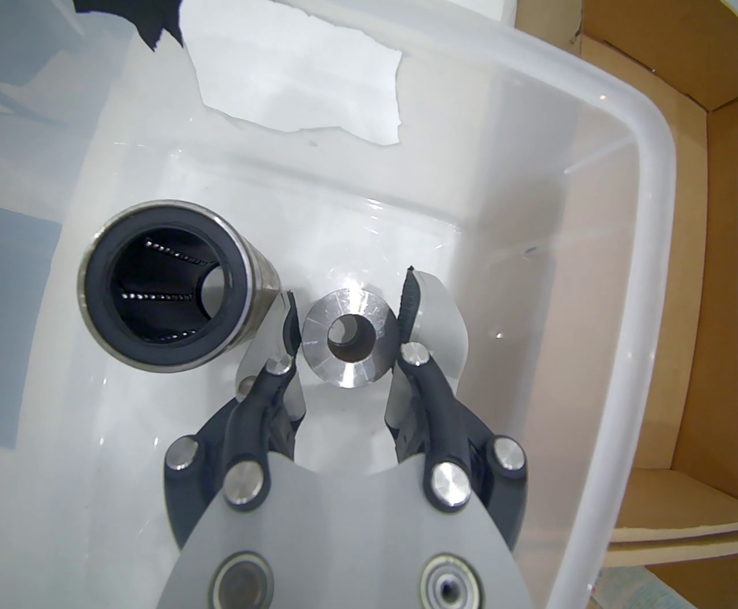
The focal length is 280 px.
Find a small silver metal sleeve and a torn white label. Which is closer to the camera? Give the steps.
Small silver metal sleeve: at (350, 346), depth: about 10.9 cm
Torn white label: at (300, 75), depth: about 8.9 cm
Comparison: 8.9 < 10.9
Closer: torn white label
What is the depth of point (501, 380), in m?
0.112
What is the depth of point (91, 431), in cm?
13.6
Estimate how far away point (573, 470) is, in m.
0.073
